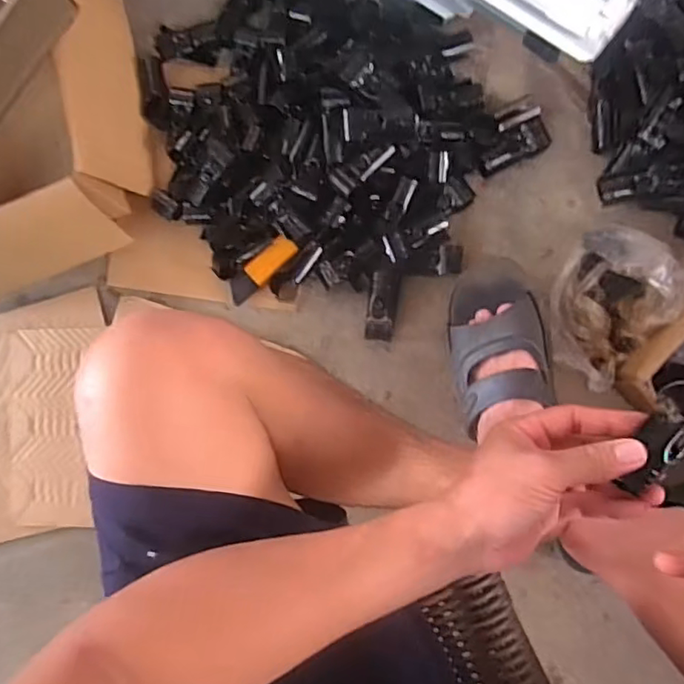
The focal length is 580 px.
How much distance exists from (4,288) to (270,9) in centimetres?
49.3

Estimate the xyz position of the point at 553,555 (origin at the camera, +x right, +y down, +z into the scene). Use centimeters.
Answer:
(24.9, 25.7, 70.0)

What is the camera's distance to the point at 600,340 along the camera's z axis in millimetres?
675

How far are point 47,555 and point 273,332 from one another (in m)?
0.436

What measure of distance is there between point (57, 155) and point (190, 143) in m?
0.217

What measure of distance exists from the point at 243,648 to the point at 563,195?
610mm

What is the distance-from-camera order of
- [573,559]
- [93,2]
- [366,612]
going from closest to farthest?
[366,612]
[573,559]
[93,2]

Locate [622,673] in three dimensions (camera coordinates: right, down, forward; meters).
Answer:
(0.318, 0.382, 0.670)

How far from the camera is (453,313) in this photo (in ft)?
2.251

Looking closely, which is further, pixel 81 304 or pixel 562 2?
pixel 81 304

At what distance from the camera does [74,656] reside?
31.2 cm

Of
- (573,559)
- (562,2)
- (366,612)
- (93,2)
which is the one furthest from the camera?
(93,2)

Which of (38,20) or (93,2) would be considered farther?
(93,2)

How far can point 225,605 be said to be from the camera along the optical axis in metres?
0.342

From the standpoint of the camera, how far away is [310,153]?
2.268ft

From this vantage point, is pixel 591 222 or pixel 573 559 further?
pixel 591 222

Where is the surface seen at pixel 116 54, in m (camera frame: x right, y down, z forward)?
(-0.283, -0.355, 0.726)

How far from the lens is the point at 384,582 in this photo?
36.8 centimetres

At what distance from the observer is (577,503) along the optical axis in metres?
0.419

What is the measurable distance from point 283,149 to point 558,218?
0.334 m

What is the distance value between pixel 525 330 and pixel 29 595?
72.5 centimetres

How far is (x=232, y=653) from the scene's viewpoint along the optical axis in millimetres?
342

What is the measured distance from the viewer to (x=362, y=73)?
66.6 centimetres
